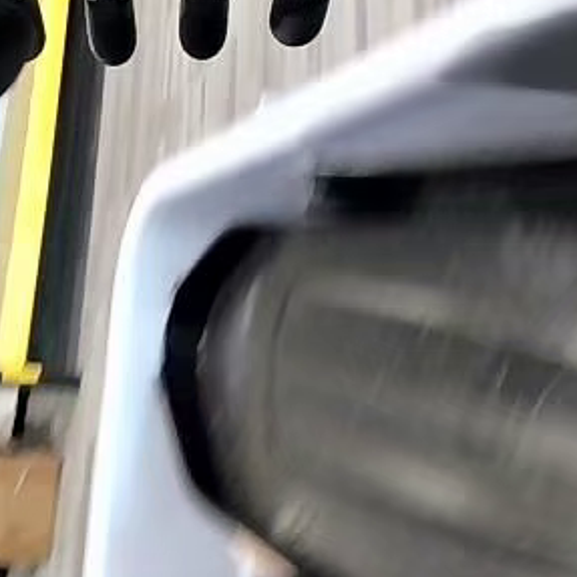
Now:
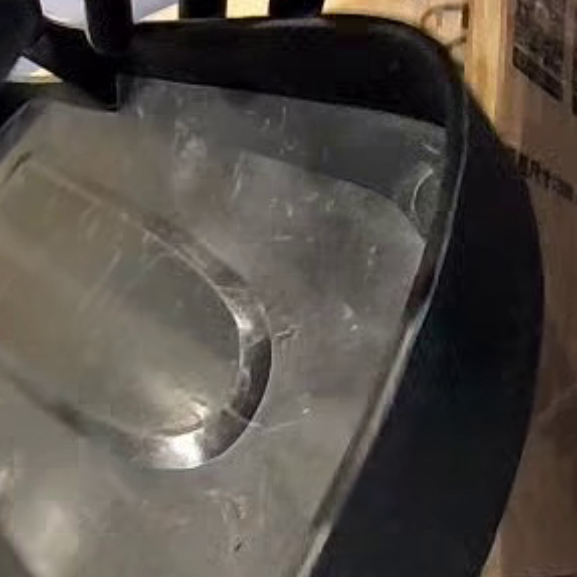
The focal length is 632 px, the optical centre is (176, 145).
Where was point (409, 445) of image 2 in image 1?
out of view
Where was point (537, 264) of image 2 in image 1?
out of view
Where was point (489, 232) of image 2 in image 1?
out of view
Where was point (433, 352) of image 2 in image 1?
on the gripper
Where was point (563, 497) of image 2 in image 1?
out of view
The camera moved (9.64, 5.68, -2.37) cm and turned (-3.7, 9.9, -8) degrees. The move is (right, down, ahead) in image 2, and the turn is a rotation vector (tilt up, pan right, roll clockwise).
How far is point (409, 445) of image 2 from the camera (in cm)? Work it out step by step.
Same point in image 1: out of view, so can't triangulate
Depth ~ 7.1 cm
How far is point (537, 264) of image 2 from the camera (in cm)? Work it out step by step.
Same point in image 1: out of view, so can't triangulate
Depth ~ 9.2 cm
